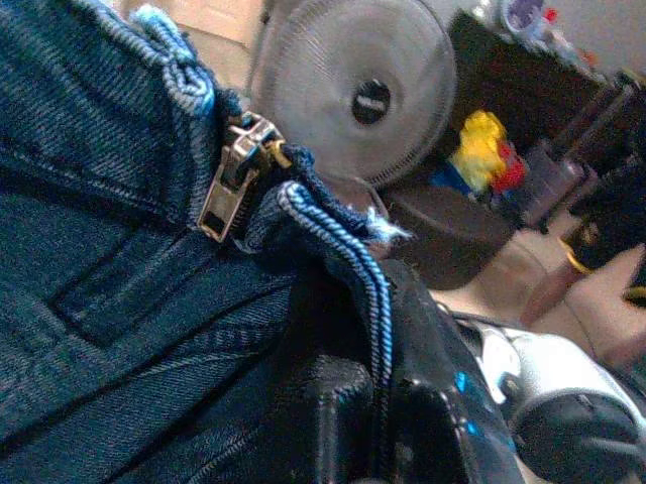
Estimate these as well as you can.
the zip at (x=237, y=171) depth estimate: 78 mm.
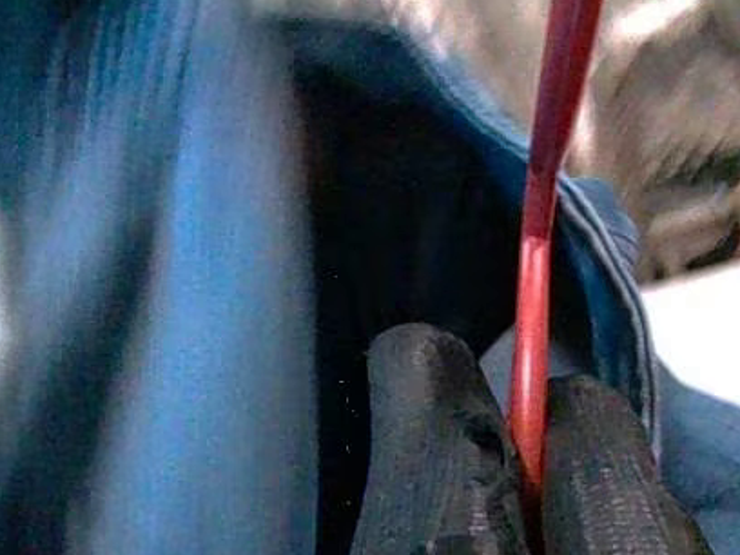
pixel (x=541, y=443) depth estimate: 74 mm.
